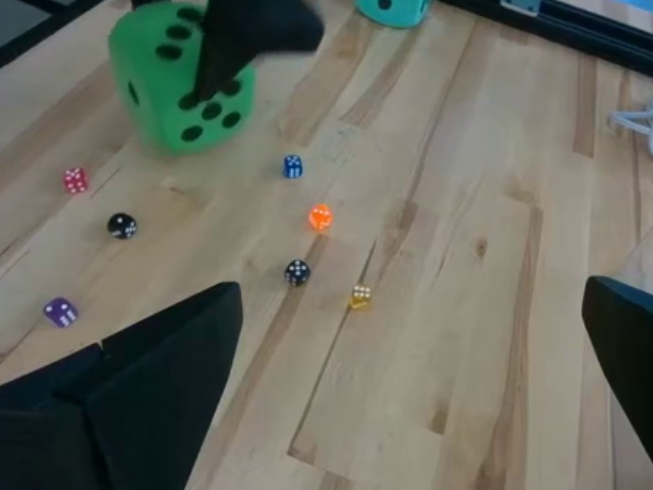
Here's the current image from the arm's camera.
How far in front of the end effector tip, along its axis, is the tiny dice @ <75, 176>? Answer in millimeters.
Around 242 millimeters forward.
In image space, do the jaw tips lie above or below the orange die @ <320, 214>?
In the photo, the jaw tips are below the orange die @ <320, 214>.
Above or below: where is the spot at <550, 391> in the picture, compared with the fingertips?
In the picture, the spot at <550, 391> is below the fingertips.
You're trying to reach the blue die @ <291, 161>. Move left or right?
Pretty sure it's left.
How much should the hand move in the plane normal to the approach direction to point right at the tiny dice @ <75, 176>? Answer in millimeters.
Aligning the claw with the tiny dice @ <75, 176> in the gripper frame takes 234 millimeters left and 33 millimeters down.
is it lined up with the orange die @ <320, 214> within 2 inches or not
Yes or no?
No
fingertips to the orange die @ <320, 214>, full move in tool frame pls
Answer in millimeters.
Move 56 millimeters left, 68 millimeters down and 255 millimeters forward.
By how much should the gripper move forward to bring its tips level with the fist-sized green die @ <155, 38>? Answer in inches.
About 9.6 inches along the axis.
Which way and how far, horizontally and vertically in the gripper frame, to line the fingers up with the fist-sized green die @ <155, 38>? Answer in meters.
It's 0.160 meters left and 0.061 meters up.
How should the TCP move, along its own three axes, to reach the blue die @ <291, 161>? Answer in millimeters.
Measured from the fingertips in the gripper frame, the blue die @ <291, 161> lies 83 millimeters left, 35 millimeters down and 293 millimeters forward.
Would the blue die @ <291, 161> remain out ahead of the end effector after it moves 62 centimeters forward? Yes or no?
No
